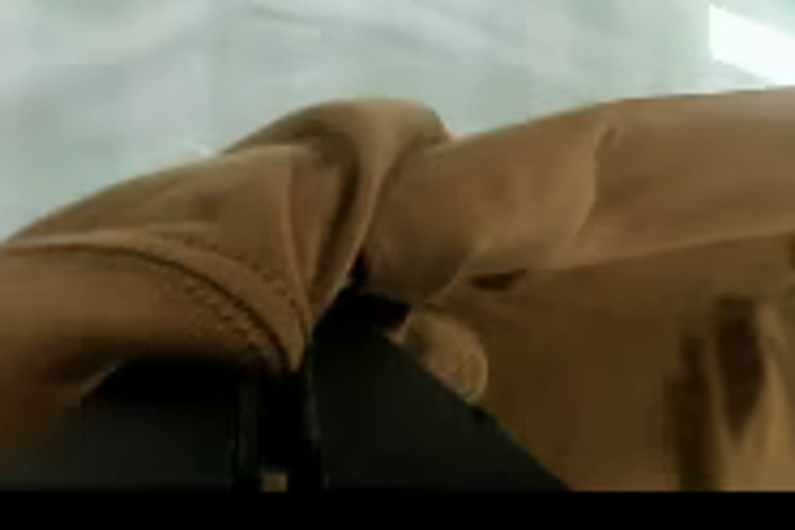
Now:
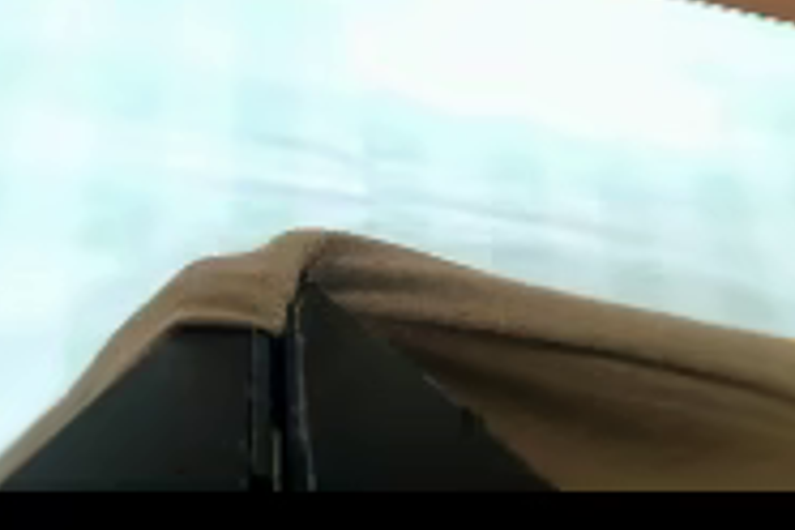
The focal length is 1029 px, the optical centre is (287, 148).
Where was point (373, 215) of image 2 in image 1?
out of view
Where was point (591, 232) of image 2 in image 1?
[460, 23]
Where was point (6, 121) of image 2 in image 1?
out of view
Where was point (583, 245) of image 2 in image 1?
[450, 38]
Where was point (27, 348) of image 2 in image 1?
out of view
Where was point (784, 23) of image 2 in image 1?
out of view
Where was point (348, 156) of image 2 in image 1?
out of view
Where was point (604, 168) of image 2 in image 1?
out of view
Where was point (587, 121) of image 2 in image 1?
out of view
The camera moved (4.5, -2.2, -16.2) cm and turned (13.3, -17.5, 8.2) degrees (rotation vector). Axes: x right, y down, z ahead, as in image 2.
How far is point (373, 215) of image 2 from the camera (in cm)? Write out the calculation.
In image 1: out of view, so can't triangulate
Depth ~ 57.0 cm
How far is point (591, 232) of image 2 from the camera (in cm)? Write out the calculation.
In image 1: (460, 23)
Lens distortion: small
Without the rotation = (460, 23) rotated by (-13.3, 17.5, -8.2) degrees = (806, 213)
Shift in x = 806 - 591 = 215 px
Pixels from centre = 806 - 287 = 519 px
Depth = (focal length * move right - pixels from centre * move ahead) / shift = (1029 * 4.5 - 519 * (-16.2)) / 215 = (4630.5 - (-8407.8)) / 215 = 13038.3 / 215 = 60.6 cm
